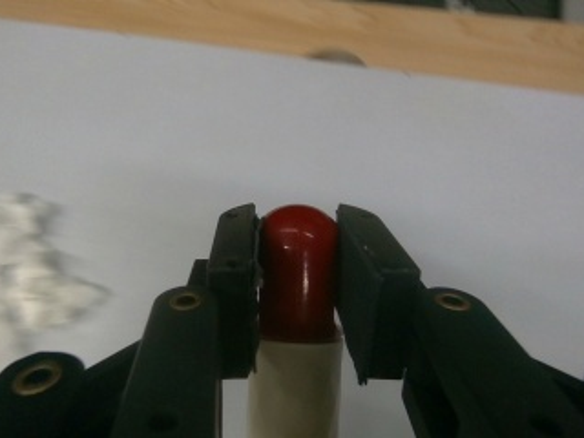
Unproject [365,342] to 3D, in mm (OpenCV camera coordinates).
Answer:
(14, 24, 79)

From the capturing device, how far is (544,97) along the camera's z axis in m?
0.24

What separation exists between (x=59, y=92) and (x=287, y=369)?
25.2 centimetres

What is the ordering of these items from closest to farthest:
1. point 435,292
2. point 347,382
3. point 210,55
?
point 435,292
point 347,382
point 210,55

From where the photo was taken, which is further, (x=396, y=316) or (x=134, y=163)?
(x=134, y=163)

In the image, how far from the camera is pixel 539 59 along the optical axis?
0.29m

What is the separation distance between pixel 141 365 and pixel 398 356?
0.160 feet

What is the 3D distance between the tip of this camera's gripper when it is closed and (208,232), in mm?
95

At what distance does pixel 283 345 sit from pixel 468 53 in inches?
10.98

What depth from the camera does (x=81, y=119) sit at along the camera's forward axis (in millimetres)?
238

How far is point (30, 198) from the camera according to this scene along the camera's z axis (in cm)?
20.9

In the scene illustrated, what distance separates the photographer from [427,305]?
0.07 metres

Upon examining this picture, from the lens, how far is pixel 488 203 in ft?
0.68

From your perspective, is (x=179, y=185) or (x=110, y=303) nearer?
(x=110, y=303)

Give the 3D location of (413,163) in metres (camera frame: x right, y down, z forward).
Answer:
(0.065, -0.030, 0.220)

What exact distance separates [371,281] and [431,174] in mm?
156

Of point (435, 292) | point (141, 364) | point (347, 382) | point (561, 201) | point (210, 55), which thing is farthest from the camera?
point (210, 55)

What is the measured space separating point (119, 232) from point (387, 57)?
0.22 m

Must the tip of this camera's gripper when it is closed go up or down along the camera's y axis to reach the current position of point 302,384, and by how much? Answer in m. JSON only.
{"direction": "down", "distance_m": 0.030}

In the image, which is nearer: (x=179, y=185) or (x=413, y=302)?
(x=413, y=302)

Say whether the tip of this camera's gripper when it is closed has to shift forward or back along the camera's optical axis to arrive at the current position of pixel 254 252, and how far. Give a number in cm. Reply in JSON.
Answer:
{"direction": "back", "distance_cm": 2.8}

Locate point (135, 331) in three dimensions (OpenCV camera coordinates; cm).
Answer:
(-7.1, 5.1, 17.3)

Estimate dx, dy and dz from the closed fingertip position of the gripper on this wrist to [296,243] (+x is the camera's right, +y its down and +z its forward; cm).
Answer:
(0.2, -0.1, -2.1)

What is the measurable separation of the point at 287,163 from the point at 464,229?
0.10 metres

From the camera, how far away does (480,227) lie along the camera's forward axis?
200 mm

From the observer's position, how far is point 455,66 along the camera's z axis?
28.6 centimetres

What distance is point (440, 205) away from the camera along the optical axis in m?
0.21
